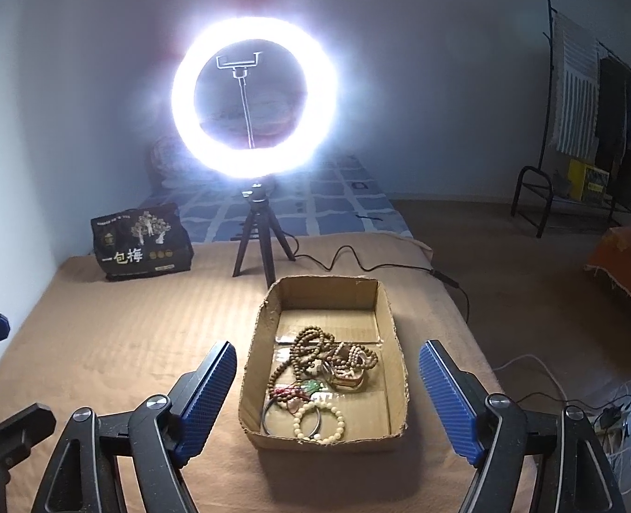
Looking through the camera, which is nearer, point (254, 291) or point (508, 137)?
point (254, 291)

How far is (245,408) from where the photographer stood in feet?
0.88

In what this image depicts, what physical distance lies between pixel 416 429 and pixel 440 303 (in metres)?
0.26

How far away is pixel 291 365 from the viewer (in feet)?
1.23

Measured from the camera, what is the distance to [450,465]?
0.23 m

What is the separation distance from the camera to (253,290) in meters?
0.53

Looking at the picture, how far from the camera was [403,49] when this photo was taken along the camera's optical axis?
4.381 ft

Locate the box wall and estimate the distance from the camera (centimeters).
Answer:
(259, 330), 36.8 centimeters

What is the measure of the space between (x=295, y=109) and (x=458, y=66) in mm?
1660

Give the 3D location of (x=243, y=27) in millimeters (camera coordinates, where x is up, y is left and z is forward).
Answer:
(330, 108, 307)

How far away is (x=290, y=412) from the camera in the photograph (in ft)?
1.01

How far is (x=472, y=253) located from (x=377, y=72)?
1.17 meters

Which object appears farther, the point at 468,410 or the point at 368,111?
the point at 368,111

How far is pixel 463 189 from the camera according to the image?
5.831 feet

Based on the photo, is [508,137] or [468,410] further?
[508,137]

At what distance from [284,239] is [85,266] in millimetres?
577

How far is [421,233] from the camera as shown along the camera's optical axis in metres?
1.43

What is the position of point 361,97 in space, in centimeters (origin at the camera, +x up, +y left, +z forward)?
(95.5, -26.4, 151.2)
